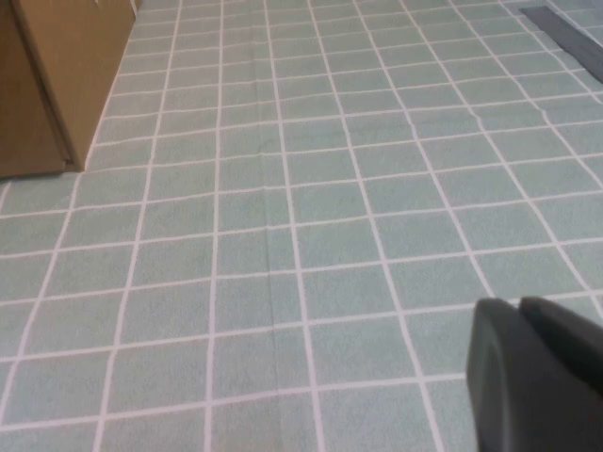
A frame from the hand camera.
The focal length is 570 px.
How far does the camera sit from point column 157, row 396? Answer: About 0.240 m from the camera.
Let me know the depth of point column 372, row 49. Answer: Roughly 0.500 m.
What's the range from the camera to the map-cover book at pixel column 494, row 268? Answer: No map-cover book in view, so I can't say.
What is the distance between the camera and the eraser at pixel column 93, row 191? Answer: I can't answer that: there isn't an eraser in the photo.
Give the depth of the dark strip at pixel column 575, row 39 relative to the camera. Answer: Looks like 0.494 m.
